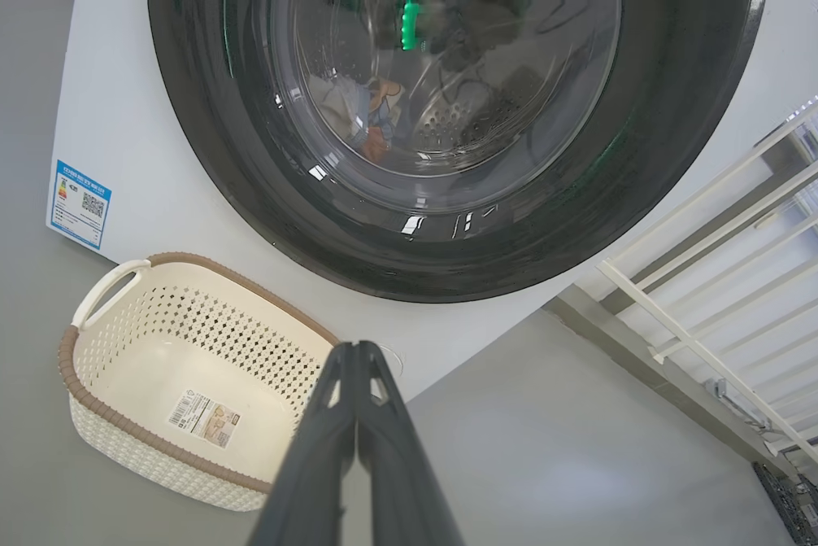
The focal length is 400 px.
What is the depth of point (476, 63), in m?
0.35
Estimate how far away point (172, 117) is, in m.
0.39
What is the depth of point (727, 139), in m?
0.33
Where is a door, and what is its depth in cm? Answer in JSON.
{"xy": [482, 251], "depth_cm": 39.6}
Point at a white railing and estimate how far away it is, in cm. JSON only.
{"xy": [741, 269], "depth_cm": 127.7}
